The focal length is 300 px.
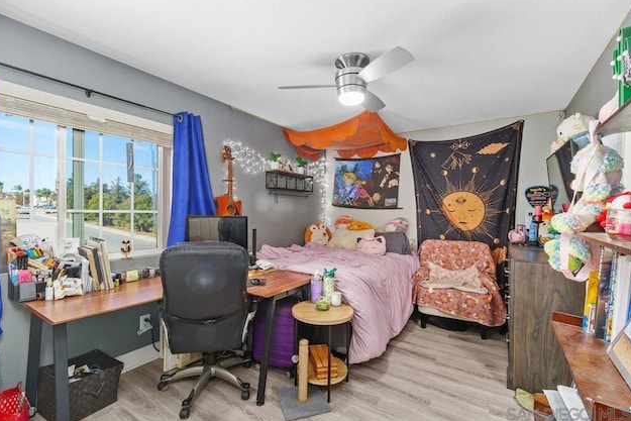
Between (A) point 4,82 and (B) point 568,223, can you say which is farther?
(A) point 4,82

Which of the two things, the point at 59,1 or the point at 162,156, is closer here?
the point at 59,1

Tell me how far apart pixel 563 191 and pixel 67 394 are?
337cm

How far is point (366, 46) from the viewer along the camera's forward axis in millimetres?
1991

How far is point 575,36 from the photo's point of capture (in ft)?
6.06

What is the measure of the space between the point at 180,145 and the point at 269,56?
3.76 feet

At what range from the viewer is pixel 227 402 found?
194 cm

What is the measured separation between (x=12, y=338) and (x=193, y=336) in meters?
1.13

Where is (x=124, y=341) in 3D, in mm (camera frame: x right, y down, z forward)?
(-1492, 1026, 2354)

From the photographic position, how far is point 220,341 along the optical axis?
182 cm

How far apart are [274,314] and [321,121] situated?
2.37 meters

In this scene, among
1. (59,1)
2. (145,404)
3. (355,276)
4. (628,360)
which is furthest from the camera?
(355,276)

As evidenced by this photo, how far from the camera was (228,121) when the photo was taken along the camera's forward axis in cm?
321

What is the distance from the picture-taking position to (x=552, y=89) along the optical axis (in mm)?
2658

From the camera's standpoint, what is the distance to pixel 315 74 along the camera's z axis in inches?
94.0

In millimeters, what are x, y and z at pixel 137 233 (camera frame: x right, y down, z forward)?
(-1536, 201, 2604)

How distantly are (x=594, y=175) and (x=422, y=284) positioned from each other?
240 centimetres

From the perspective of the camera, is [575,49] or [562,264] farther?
[575,49]

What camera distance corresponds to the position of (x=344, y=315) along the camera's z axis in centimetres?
204

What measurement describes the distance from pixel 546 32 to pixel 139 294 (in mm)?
2974

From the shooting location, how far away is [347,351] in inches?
87.4

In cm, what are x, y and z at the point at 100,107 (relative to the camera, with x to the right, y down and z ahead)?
(-156, -75, 219)

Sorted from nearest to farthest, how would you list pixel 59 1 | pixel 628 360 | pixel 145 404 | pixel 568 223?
1. pixel 628 360
2. pixel 568 223
3. pixel 59 1
4. pixel 145 404
